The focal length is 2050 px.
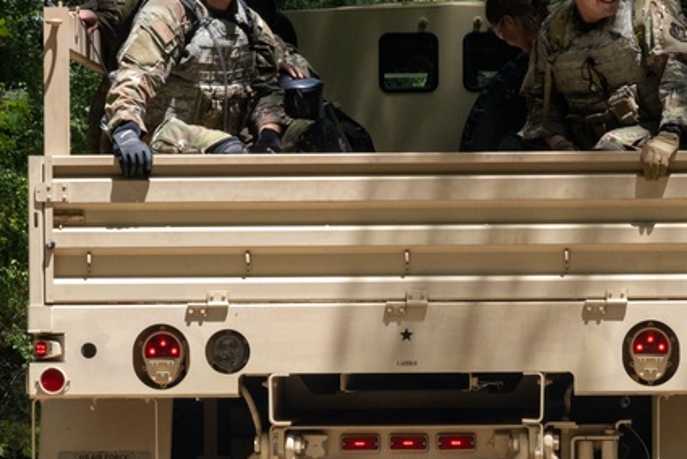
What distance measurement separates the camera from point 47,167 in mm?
6676

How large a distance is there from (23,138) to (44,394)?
10814 millimetres

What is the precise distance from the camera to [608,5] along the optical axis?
25.0 ft

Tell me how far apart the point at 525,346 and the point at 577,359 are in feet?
0.57

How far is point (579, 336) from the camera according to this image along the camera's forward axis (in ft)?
21.6

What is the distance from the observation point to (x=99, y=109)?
7.75 metres

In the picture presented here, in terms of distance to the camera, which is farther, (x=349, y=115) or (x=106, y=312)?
(x=349, y=115)

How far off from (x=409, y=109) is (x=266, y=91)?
5.99ft

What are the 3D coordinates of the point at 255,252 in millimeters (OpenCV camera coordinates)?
(-284, 73, 6621)

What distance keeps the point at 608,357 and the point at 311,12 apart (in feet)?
13.1

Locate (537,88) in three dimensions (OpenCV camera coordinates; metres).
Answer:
(0.75, -0.55, 7.93)

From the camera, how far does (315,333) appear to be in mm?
6610

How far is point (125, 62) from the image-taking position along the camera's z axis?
7502 millimetres

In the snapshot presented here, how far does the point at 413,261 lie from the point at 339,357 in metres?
0.39

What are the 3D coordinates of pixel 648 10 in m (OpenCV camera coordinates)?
(1.14, -0.82, 7.62)

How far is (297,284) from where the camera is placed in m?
6.62

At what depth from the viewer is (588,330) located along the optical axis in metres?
6.57

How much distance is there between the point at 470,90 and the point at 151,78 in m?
2.78

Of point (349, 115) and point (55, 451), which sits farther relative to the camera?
point (349, 115)

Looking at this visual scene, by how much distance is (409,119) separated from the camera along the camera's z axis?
9913mm
